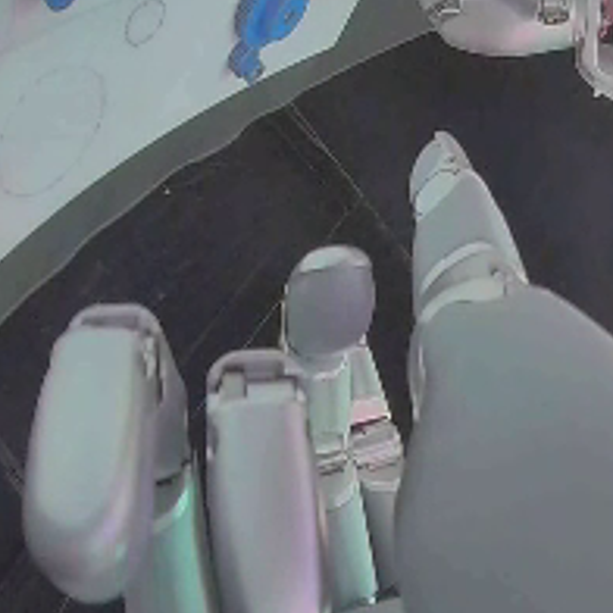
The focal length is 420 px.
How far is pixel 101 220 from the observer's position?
0.30 metres

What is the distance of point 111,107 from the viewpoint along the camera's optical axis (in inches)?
8.88

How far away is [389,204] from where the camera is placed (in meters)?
0.95

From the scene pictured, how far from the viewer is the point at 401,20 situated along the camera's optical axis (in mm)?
535

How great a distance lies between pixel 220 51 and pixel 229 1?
1.45 inches

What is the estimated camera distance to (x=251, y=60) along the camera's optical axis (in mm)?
290

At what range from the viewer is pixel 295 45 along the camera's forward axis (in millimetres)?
360

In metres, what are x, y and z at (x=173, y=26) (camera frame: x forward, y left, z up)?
(0.220, 0.081, 0.122)

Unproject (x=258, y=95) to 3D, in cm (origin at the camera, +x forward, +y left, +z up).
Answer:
(37.5, 5.0, 15.1)

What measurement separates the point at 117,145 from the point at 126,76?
4.4 centimetres

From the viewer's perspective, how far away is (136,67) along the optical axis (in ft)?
0.72

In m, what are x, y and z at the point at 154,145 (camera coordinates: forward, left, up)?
(0.293, 0.111, 0.089)

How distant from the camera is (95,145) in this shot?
0.23m

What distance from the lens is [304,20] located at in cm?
33.6
